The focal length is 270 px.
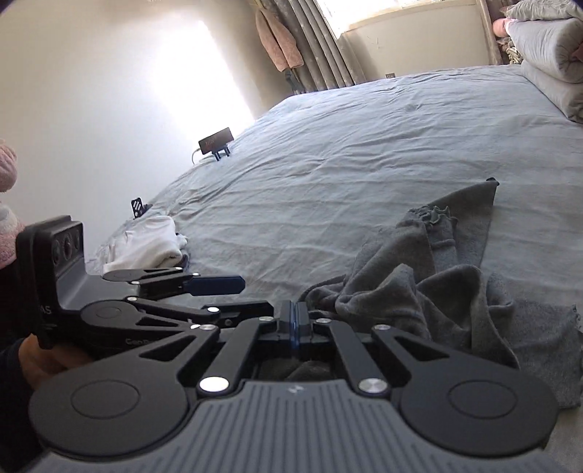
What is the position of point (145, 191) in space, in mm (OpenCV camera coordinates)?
(-1041, -356, 1682)

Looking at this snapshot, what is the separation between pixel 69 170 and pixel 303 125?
1.515 meters

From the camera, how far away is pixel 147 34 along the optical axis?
138.4 cm

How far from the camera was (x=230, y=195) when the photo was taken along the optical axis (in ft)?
2.202

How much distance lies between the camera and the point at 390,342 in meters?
0.077

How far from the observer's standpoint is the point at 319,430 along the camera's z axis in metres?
0.043

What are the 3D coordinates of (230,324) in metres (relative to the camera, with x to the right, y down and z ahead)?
(-0.043, 0.056, 0.176)

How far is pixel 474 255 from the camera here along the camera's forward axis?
0.781 ft

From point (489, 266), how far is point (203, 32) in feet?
8.471

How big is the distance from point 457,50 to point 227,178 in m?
2.188

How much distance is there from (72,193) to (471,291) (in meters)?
1.950

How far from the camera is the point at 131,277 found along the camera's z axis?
215 millimetres

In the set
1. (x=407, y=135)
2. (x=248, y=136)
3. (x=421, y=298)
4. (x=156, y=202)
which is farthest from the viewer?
(x=248, y=136)

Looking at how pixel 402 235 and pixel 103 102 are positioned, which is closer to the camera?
pixel 402 235

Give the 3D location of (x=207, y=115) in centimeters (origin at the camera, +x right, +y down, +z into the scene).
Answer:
(-70.3, -102.3, 195.5)

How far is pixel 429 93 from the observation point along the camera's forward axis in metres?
0.739

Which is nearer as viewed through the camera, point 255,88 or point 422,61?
point 422,61

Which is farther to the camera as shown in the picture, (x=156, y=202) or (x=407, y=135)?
(x=156, y=202)

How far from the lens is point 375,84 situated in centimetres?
119.9

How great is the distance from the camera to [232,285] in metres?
0.256

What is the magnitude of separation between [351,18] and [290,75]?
0.852 metres

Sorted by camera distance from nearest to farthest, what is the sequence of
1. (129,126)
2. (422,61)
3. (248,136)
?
(248,136)
(129,126)
(422,61)

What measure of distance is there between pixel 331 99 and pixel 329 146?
757 millimetres
